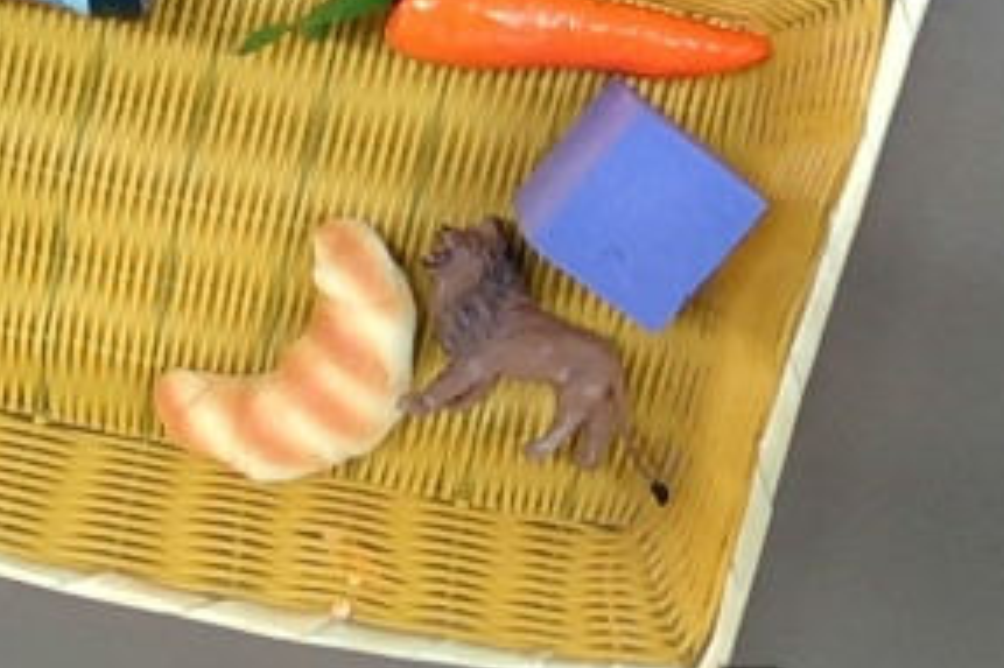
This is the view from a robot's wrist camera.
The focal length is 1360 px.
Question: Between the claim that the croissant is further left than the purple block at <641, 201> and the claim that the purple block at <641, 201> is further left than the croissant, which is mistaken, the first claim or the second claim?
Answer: the second claim

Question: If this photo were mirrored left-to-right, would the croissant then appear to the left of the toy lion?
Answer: no

